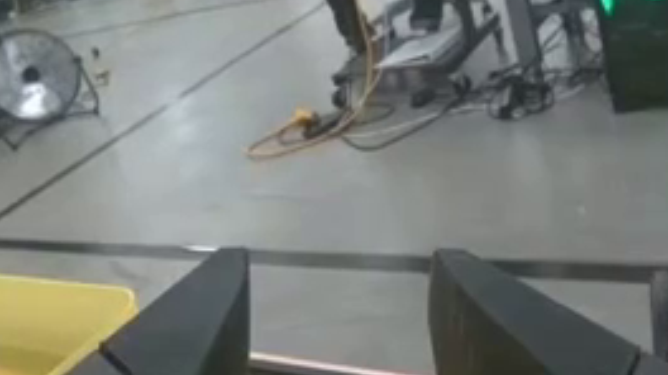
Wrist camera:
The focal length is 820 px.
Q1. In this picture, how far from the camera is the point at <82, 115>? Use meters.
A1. 4.348 m

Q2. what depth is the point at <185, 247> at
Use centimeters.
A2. 265.8 cm

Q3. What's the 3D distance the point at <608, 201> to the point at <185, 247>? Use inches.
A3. 50.6 in

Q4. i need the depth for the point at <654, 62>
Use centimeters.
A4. 256.7 cm

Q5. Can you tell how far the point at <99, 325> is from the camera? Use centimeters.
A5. 42.3 cm

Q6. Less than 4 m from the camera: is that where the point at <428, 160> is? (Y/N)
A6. Y

